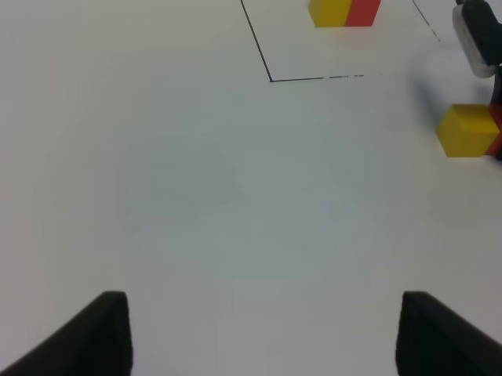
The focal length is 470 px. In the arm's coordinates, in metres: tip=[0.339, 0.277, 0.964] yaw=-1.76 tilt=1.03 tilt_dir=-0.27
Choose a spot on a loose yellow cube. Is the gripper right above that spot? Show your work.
Loose yellow cube: at (468, 129)
Where the gripper would land: below the image
Gap right in the image ~ 0.222 m
Gap up in the image ~ 0.258 m
Image right, in the arm's axes = (cos(yaw), sin(yaw)) = (cos(-1.76), sin(-1.76)) = (-0.188, -0.982)
Image up, in the arm's axes = (-sin(yaw), cos(yaw)) = (0.982, -0.188)
Move = gap right * image right + gap up * image up = 0.222 * (-0.188, -0.982) + 0.258 * (0.982, -0.188) = (0.212, -0.267) m
Target = tip + move = (0.339, 0.277) + (0.212, -0.267) = (0.551, 0.010) m
Length of the move = sqrt(0.212**2 + (-0.267)**2) = 0.341 m
Lined up (within 0.02 m)? 0.341 >= 0.02, so no
